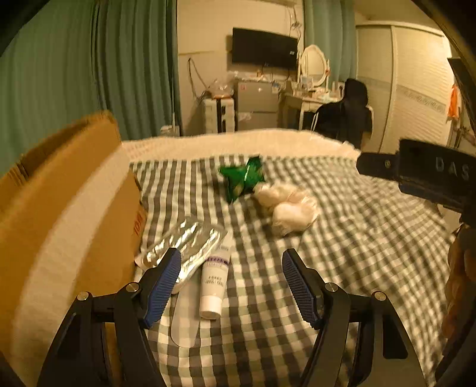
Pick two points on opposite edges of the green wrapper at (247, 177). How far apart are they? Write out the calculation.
Actual span ≈ 5.9 cm
Edges: (226, 184), (262, 173)
Span in the image = √((262 − 226)² + (184 − 173)²) = 38 px
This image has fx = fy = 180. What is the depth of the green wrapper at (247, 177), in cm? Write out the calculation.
Depth = focal length × actual span / span in the image = 180 × 5.9 / 38 = 27.9 cm
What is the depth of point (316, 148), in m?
0.396
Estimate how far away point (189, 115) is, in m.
1.782
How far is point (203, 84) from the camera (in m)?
1.591
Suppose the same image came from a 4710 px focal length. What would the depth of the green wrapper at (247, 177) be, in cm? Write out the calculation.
Depth = focal length × actual span / span in the image = 4710 × 5.9 / 38 = 731.3 cm
